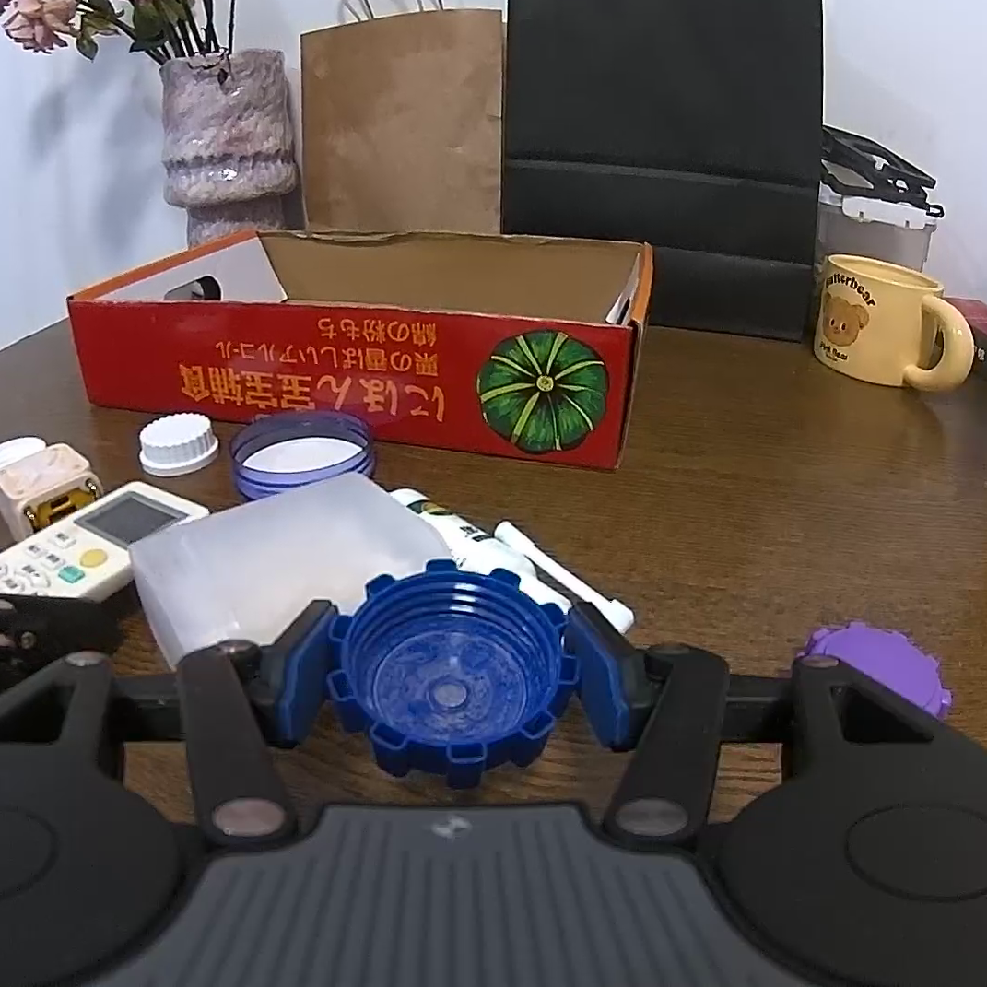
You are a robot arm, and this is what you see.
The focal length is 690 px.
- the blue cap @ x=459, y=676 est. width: 4.5 cm
